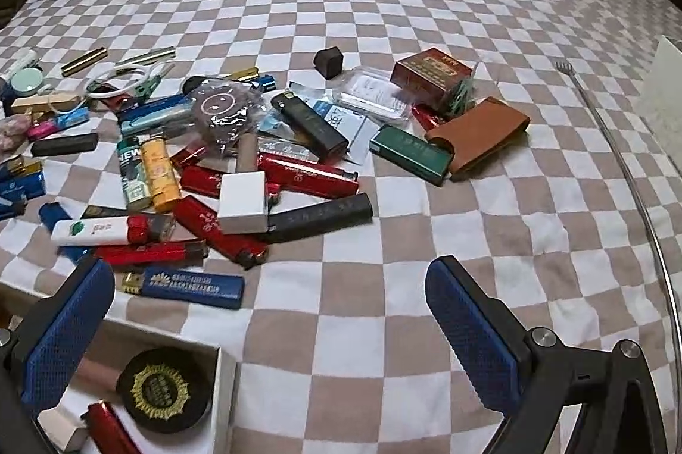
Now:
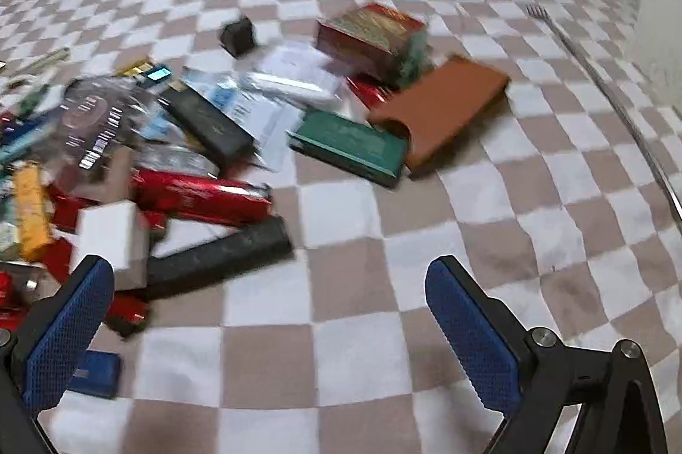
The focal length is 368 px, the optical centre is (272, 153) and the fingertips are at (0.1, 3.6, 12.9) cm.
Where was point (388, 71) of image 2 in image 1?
[442, 104]
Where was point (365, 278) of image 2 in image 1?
[417, 239]
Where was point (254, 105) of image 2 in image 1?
[344, 116]
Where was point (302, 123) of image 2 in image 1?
[378, 133]
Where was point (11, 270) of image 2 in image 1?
[145, 216]
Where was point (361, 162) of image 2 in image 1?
[419, 165]
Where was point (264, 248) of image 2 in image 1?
[353, 212]
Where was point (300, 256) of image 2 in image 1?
[376, 222]
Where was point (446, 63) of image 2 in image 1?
[483, 103]
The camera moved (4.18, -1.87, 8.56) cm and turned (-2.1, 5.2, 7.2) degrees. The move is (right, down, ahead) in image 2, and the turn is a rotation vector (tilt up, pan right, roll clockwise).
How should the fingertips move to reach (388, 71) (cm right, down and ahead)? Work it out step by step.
In image 1: (442, 104)
Lens distortion: too large to triangulate
Depth ≈ 22.8 cm
Right of the camera ≈ 7.6 cm
Down from the camera ≈ -5.3 cm
Offset = (right, down, depth) − fingertips = (7.6, -5.3, 22.8) − (0.1, 3.6, 12.9) = (7.5, -8.9, 9.9) cm
Would closing now pinch that exact spot? no
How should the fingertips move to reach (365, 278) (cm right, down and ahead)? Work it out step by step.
In image 1: (417, 239)
Lens distortion: small
Corrected for the turn = (417, 239) rotated by (2.1, -5.2, -7.2) degrees = (387, 206)
Parallax in y = 206 − 278 = -72 px
Pixels from centre = 206 − 153 = 53 px
Depth = (focal length × move down − pixels from centre × move ahead) ÷ parallax = (368 × (-1.87) − 53 × 8.56) ÷ (-72) = (-688.16 − 453.68) ÷ (-72) = -1141.84 ÷ (-72) = 15.9 cm
Right of the camera ≈ 4.3 cm
Down from the camera ≈ 5.7 cm
Offset = (right, down, depth) − fingertips = (4.3, 5.7, 15.9) − (0.1, 3.6, 12.9) = (4.2, 2.1, 3.0) cm
Would closing now pinch that exact spot? no
